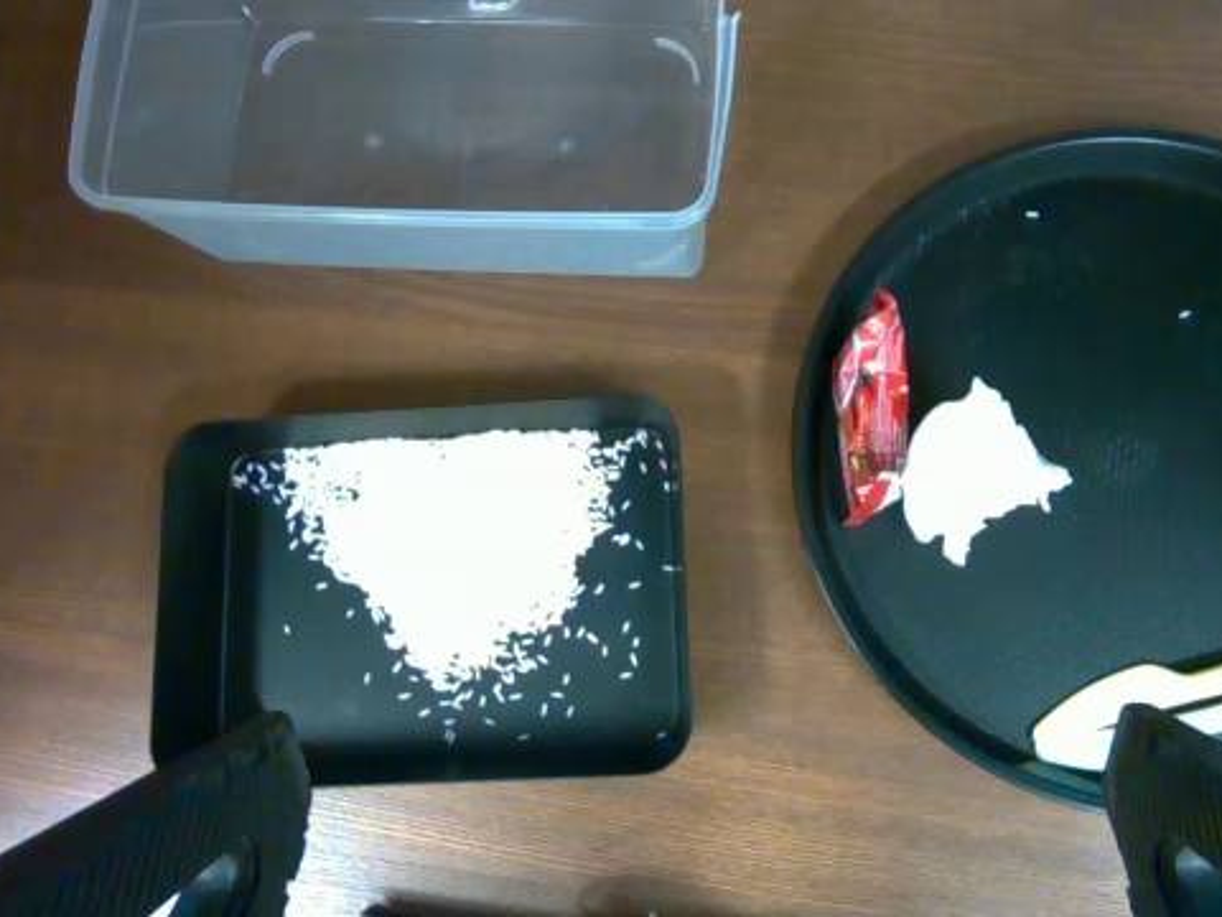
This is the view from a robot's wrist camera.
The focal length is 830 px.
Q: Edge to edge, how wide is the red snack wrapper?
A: 3.7 cm
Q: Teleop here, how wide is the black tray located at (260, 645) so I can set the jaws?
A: 26.7 cm
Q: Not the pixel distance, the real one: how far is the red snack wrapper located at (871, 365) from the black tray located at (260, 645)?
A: 35.8 cm
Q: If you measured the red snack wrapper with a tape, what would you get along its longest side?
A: 10.1 cm
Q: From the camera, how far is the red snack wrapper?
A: 42.1 cm
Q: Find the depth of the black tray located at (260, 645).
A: 44.3 cm
